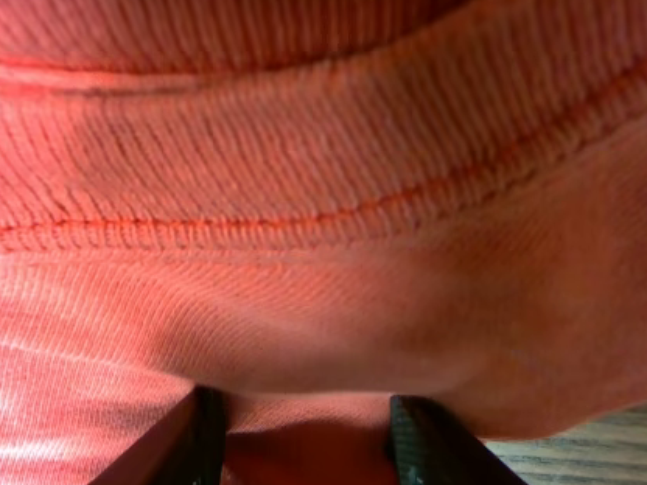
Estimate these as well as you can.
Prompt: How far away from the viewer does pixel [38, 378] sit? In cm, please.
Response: It's roughly 8 cm from the lens.

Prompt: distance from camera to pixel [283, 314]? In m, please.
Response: Depth: 0.07 m.

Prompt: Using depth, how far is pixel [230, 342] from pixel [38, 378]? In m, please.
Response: ~0.03 m

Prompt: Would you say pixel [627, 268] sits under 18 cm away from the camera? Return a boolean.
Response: true

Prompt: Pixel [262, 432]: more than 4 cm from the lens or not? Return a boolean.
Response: true

